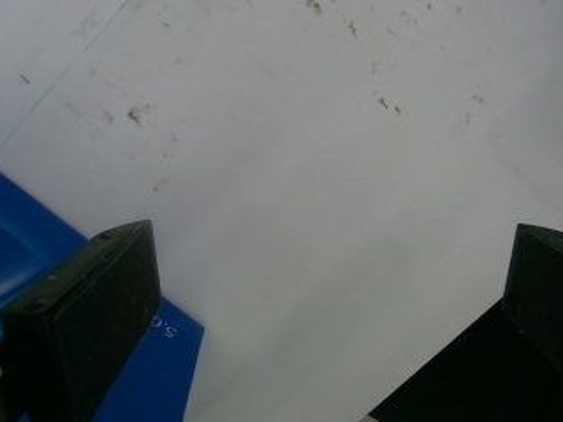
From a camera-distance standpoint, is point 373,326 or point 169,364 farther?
point 373,326

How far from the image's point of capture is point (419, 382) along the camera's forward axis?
12.55 inches

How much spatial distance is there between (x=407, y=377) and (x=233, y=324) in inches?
5.93

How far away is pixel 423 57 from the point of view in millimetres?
249

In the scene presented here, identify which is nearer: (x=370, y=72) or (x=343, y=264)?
(x=370, y=72)

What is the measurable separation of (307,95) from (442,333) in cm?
21.4

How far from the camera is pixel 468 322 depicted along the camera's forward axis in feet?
0.99

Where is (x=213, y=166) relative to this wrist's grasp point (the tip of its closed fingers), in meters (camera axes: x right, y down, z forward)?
(-0.057, -0.037, 0.140)

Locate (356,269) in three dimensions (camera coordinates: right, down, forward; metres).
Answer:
(0.056, 0.044, 0.283)

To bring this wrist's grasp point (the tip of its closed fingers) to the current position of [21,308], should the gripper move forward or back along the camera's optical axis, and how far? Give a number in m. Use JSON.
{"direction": "back", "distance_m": 0.054}

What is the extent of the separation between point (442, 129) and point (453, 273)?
110mm

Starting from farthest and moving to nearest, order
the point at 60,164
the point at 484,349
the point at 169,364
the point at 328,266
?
the point at 484,349, the point at 328,266, the point at 60,164, the point at 169,364

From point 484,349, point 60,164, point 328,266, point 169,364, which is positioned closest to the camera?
point 169,364

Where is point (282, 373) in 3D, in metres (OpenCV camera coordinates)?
(0.001, 0.127, 0.298)

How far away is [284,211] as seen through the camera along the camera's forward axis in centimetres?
26.7

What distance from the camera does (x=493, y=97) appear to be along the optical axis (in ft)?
0.85

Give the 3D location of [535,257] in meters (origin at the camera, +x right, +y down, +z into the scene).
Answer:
(0.057, 0.010, 0.083)

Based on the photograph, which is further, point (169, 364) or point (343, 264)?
point (343, 264)

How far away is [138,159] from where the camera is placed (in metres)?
0.25

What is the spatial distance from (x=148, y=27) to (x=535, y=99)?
0.860 feet

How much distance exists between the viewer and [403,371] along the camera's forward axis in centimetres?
30.7

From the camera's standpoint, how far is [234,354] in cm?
29.0

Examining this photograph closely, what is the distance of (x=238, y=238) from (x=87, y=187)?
103 millimetres

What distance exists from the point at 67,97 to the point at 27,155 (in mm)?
45

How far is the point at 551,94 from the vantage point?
26.3cm

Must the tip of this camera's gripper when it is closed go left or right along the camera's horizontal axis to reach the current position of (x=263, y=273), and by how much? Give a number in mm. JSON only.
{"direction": "left", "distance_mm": 26}

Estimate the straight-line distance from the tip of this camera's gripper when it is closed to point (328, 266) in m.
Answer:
0.17
